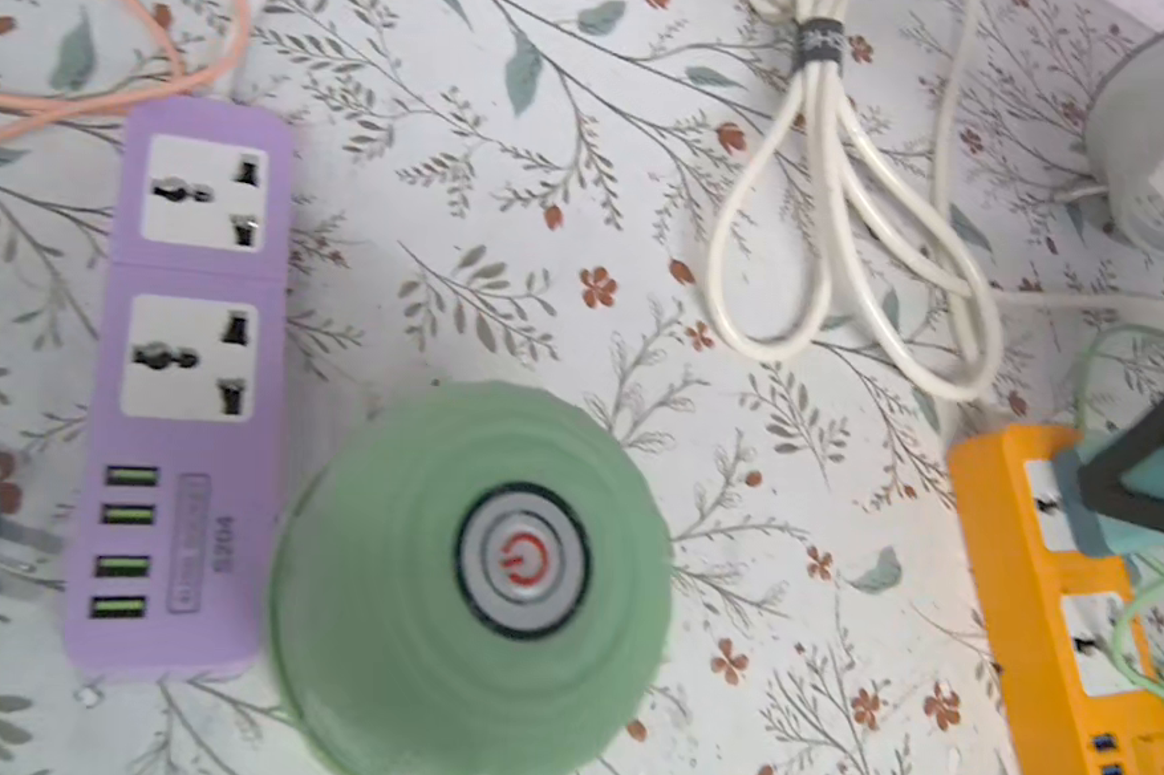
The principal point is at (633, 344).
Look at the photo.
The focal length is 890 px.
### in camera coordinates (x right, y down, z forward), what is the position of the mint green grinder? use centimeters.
(-2.0, 3.8, 17.2)

